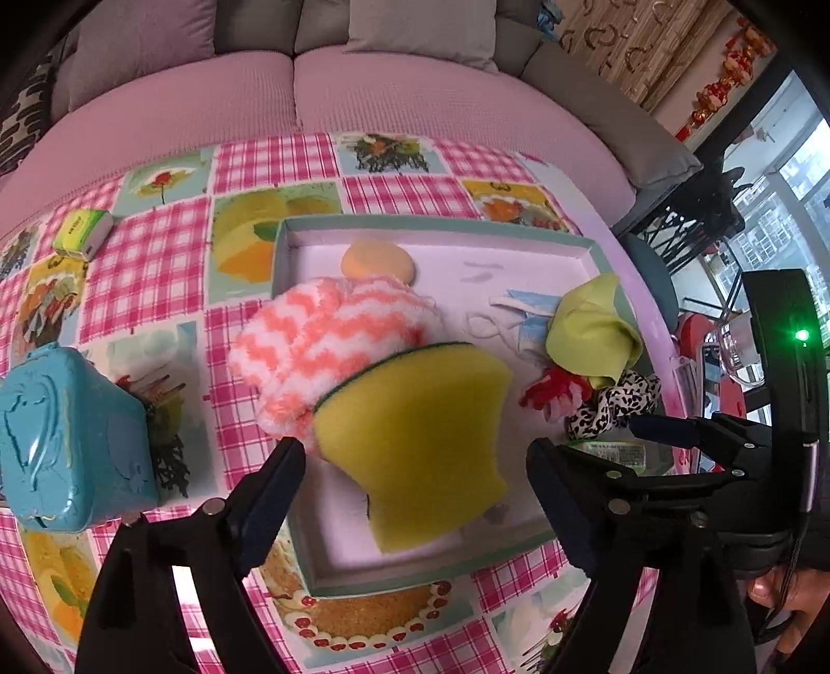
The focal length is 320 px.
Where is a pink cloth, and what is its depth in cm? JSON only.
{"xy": [344, 92], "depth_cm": 37.2}
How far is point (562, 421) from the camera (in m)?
0.214
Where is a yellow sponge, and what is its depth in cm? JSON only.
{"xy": [410, 426], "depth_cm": 11.2}
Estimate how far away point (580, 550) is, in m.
0.063
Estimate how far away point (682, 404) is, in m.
0.280
